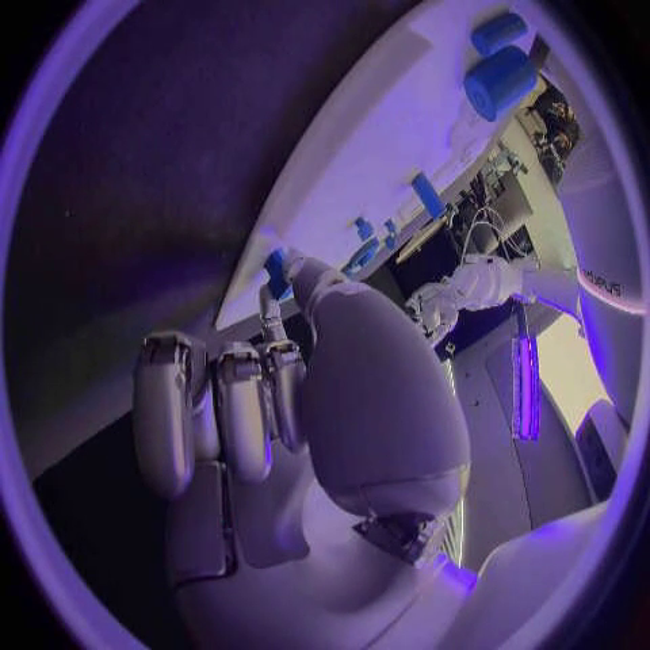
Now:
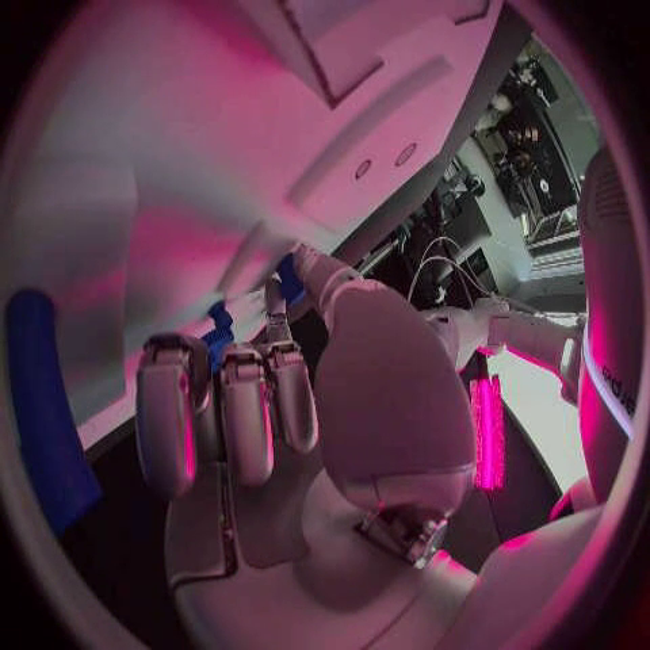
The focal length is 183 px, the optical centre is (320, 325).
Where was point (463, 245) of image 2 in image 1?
[507, 221]
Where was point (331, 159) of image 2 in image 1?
[446, 166]
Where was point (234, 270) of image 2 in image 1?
[408, 201]
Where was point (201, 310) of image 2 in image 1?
[388, 218]
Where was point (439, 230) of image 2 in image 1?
[484, 205]
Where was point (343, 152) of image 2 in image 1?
[450, 164]
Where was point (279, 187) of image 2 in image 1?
[433, 174]
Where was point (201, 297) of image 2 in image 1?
[395, 209]
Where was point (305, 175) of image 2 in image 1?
[438, 171]
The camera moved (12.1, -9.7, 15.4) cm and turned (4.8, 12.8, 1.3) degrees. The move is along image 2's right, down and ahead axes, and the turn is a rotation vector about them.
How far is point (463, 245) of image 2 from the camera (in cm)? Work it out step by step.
In image 1: (507, 221)
Lens distortion: too large to triangulate
Depth ≈ 101.3 cm
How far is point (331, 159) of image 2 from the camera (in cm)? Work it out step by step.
In image 1: (446, 166)
Lens distortion: too large to triangulate
Depth ≈ 7.7 cm
